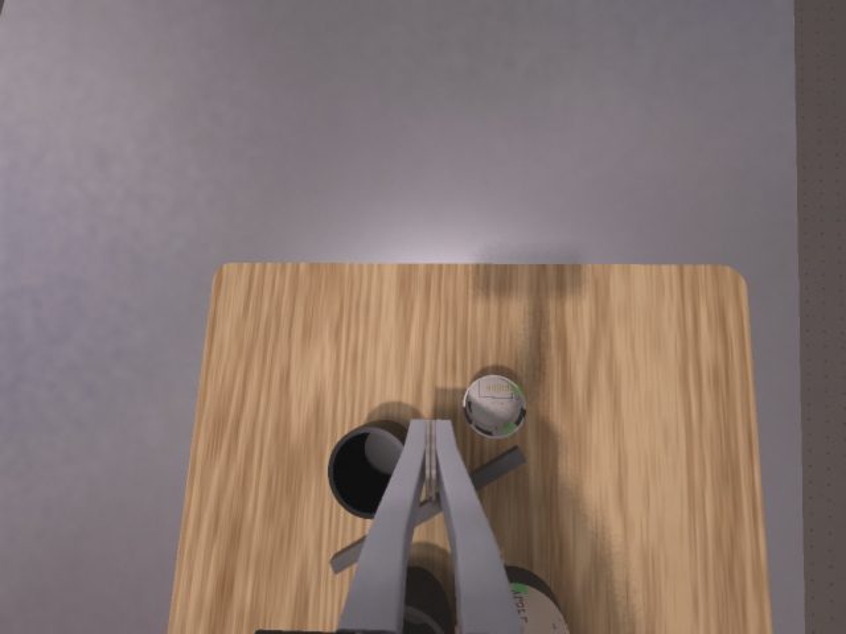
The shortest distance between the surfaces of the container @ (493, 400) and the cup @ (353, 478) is 1.5 inches.
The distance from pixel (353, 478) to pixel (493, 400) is 4.2 inches.
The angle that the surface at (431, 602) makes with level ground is 87°.
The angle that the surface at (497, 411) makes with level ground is 0°.
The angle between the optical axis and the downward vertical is 11°.
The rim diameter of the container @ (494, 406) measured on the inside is 1.4 inches.
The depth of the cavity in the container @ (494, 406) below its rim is 0.8 inches.
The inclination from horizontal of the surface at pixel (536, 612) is 90°.
